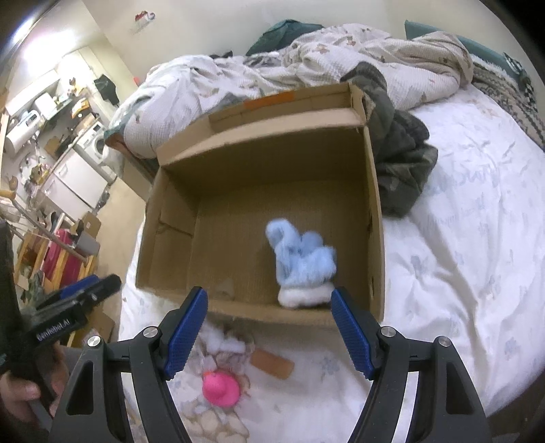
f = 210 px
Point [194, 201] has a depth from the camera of 34.4cm.
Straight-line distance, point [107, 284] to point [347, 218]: 28.1cm.
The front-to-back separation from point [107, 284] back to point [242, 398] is 5.1cm.
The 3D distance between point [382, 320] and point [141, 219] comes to 164.3cm.
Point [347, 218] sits 25.7cm from the camera.
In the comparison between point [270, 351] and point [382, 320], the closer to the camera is point [382, 320].
